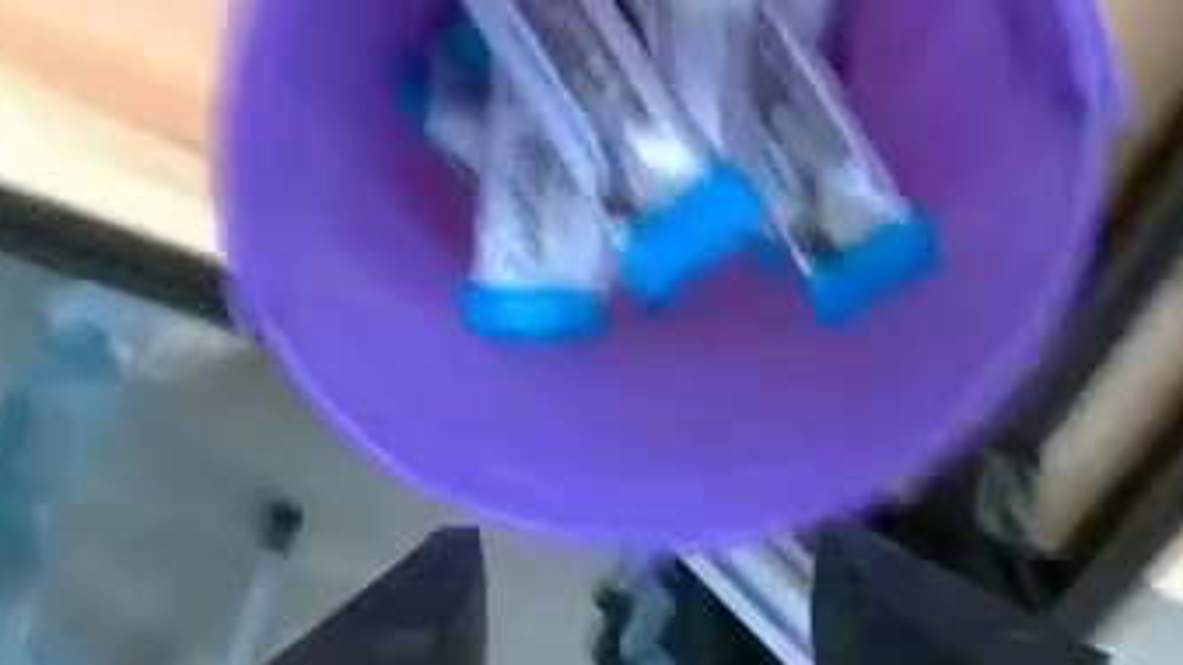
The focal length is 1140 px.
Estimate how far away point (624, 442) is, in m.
0.25
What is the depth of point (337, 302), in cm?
22.5
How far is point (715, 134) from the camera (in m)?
0.25
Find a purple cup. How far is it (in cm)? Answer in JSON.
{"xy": [712, 428], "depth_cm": 24.8}
